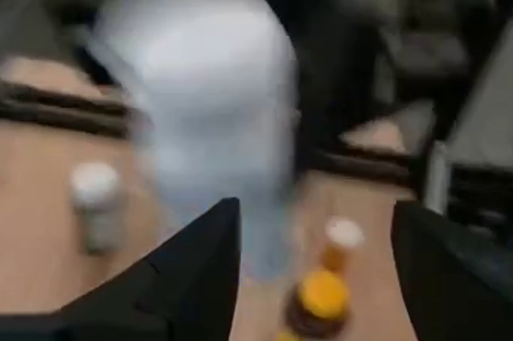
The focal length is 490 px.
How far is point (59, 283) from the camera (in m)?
0.59
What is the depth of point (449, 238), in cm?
8.5
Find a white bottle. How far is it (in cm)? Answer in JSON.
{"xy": [192, 47], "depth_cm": 10.3}
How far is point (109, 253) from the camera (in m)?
0.64
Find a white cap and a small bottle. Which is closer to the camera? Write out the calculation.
White cap: at (94, 177), depth ≈ 58.5 cm
Small bottle: at (317, 307), depth ≈ 48.3 cm
Compare the depths: 48.3 < 58.5
Closer: small bottle
